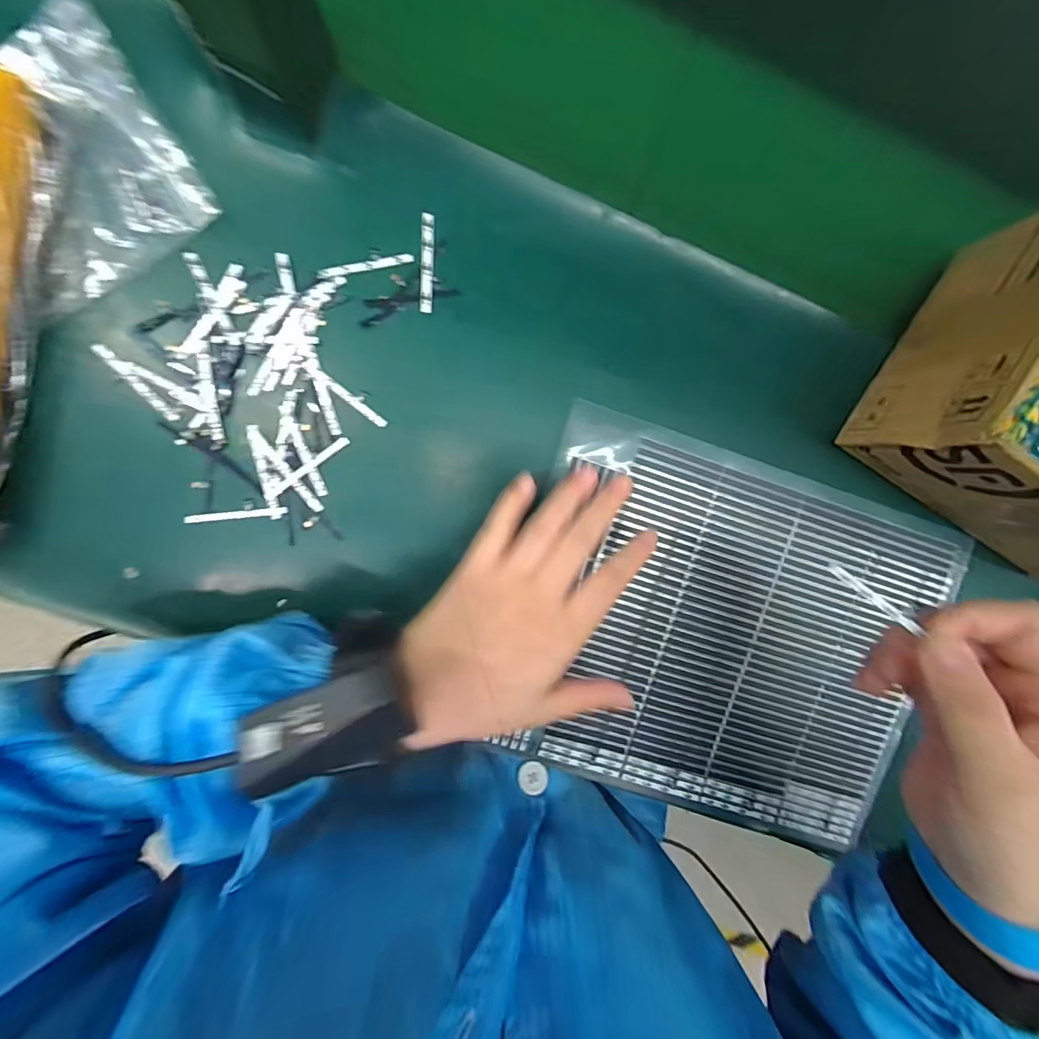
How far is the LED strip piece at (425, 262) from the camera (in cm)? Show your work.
Opposite edges: (428, 212), (426, 313)
Physical size ≈ 6.3 cm
Size in the image = √((428 - 426)² + (313 - 212)²) = 101 px
Focal length ≈ 450 px
Distance = focal length · physical size / size in the image = 450 · 6.3 / 101 = 28.1 cm
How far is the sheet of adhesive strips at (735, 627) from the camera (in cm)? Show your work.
Opposite edges: (559, 449), (959, 591)
Physical size ≈ 29.9 cm
Size in the image = √((959 - 559)² + (591 - 449)²) = 424 px
Distance = focal length · physical size / size in the image = 450 · 29.9 / 424 = 31.7 cm
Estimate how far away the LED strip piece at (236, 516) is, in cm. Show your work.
Opposite edges: (184, 518), (287, 512)
Physical size ≈ 6.5 cm
Size in the image = √((287 - 184)² + (518 - 512)²) = 103 px
Distance = focal length · physical size / size in the image = 450 · 6.5 / 103 = 28.4 cm
